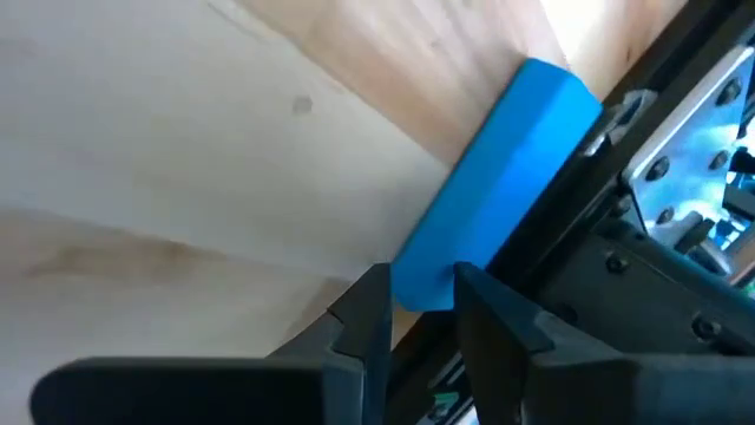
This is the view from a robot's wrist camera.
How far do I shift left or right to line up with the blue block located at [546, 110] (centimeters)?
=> 3.2 centimetres right
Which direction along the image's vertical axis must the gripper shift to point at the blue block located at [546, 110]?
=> Up
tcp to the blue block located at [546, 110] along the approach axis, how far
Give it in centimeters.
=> 0.6 centimetres
